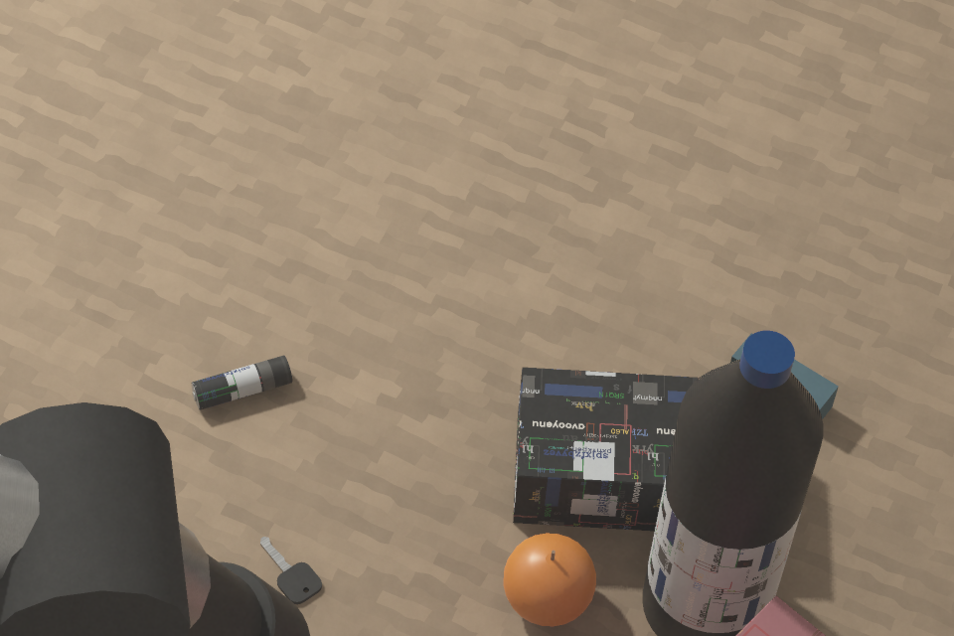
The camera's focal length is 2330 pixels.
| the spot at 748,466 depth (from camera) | 1.38 metres |
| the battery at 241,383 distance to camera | 1.67 metres |
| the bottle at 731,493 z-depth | 1.40 metres |
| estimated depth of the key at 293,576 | 1.60 metres |
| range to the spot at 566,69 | 1.87 metres |
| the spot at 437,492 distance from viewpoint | 1.64 metres |
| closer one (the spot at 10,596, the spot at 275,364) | The spot at 10,596 |
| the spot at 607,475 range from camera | 1.58 metres |
